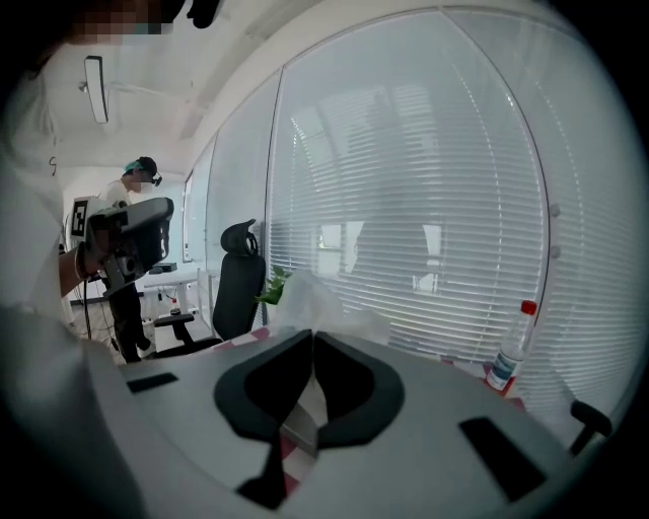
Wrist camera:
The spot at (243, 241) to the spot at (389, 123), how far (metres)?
0.719 m.
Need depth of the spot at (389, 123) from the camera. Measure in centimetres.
40.2 cm.
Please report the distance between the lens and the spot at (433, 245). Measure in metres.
0.387 m.
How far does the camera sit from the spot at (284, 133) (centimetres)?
67.4 cm.
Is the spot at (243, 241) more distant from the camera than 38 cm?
Yes.
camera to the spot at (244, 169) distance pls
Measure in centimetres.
88.4 cm.
